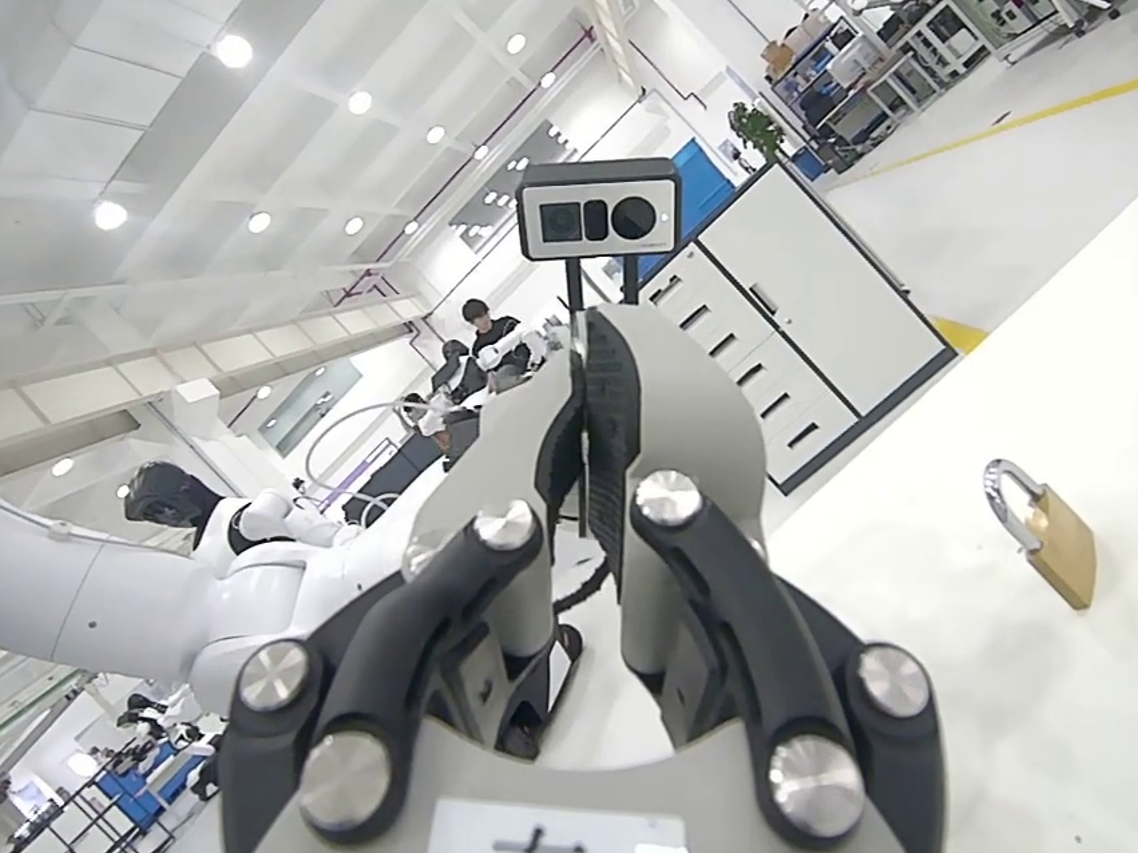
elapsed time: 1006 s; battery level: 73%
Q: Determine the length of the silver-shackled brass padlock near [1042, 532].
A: Approx. 0.064 metres.
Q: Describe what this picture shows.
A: A closed two-fingered robot gripper is seen over a white surface with a brass padlock, in a bright, tilted view of a large workspace with white robots, a cabinet and a person in the background.
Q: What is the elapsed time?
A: The elapsed time is 1006 s.
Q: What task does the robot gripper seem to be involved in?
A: It seems to be a tabletop manipulation task, probably involving picking up the padlock.
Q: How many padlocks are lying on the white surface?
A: There is one padlock on the white surface.
